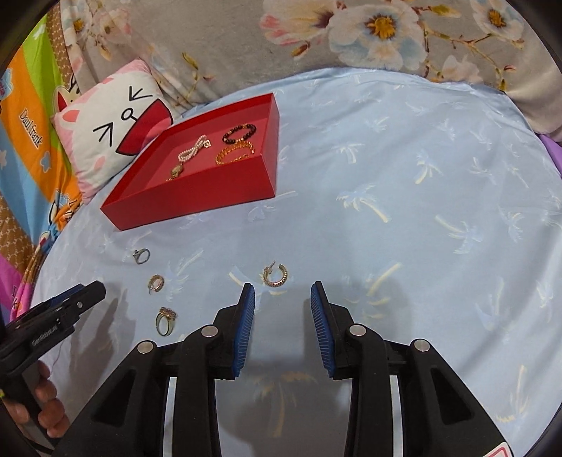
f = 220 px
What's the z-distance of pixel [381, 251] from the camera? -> The camera is 15.0 centimeters from pixel [381, 251].
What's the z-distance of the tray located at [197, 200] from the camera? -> The camera is 21.7 centimeters from the tray located at [197, 200].
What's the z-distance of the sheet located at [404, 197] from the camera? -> The camera is 17.7 centimeters from the sheet located at [404, 197].
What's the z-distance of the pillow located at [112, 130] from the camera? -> The camera is 38.2 centimeters from the pillow located at [112, 130].
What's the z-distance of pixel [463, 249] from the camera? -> The camera is 12.9 centimeters from pixel [463, 249].
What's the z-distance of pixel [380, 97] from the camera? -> The camera is 29.5 centimeters from pixel [380, 97].
